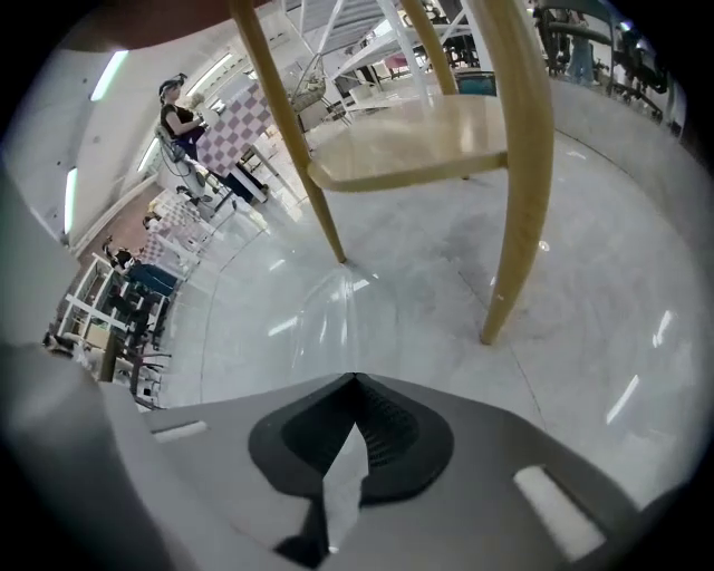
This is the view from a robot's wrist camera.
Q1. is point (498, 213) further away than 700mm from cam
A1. No

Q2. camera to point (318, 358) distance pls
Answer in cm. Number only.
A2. 39.1

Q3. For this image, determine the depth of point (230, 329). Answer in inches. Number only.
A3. 25.8

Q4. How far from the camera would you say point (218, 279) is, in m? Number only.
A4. 1.039

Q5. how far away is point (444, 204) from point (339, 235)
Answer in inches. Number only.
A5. 13.6

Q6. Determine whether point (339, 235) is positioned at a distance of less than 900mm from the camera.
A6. Yes

